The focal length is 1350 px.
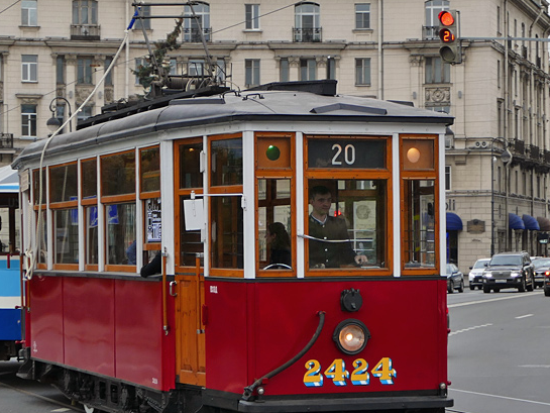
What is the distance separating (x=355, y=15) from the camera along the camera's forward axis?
77006mm

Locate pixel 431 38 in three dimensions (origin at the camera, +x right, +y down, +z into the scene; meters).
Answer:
(8.89, -9.52, 76.42)

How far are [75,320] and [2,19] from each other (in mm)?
63097

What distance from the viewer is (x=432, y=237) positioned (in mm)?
10884

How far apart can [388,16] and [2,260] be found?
61170 millimetres

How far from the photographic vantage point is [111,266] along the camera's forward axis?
1281cm

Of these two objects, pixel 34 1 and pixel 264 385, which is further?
pixel 34 1

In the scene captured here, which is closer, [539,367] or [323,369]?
[323,369]

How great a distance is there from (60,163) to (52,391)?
142 inches

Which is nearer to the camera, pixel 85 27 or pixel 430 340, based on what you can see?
pixel 430 340

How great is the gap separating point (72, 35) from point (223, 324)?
6589cm

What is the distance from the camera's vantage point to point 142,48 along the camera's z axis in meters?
75.3

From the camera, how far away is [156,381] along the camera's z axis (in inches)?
452

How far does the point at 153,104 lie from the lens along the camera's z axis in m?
12.4

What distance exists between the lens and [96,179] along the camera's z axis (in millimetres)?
13265

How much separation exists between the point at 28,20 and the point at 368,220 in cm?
6658

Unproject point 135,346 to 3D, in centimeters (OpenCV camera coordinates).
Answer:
(-123, 124, 1202)

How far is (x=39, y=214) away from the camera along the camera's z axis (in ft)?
50.5

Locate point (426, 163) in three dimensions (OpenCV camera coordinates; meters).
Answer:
(1.22, -0.35, 10.87)

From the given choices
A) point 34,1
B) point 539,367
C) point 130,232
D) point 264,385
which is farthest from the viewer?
point 34,1

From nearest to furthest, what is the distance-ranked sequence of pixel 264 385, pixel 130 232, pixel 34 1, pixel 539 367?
pixel 264 385 → pixel 130 232 → pixel 539 367 → pixel 34 1

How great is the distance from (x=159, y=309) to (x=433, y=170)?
2601 millimetres

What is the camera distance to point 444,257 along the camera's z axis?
1096 cm
